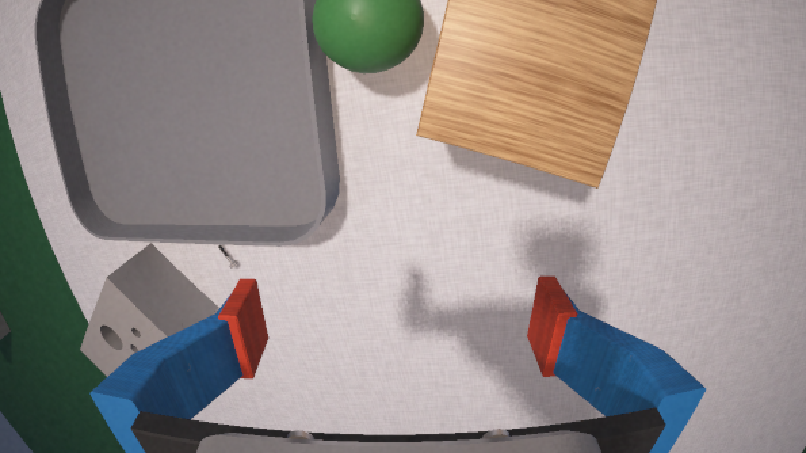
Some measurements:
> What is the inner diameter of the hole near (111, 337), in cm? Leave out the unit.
2.7
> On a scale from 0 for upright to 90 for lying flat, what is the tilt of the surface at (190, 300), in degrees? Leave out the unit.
0
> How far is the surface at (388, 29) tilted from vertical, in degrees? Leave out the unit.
55
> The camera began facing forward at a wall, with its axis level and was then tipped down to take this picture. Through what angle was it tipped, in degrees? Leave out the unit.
64
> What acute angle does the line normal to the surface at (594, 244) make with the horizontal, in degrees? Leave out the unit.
90
